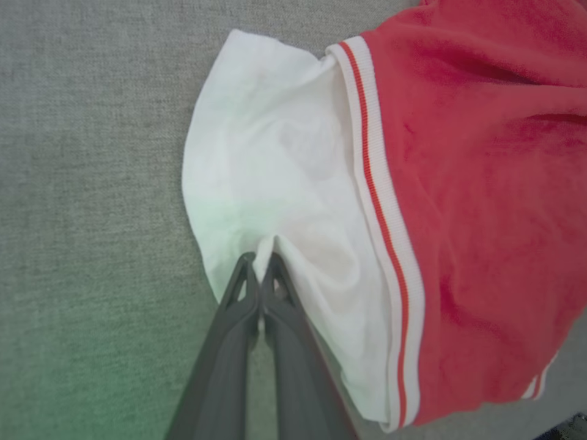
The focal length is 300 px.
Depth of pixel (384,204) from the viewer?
12.7cm

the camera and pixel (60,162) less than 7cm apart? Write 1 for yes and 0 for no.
0

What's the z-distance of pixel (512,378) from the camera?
16.8cm

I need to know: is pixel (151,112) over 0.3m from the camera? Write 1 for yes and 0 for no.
0

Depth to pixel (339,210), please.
12.5cm

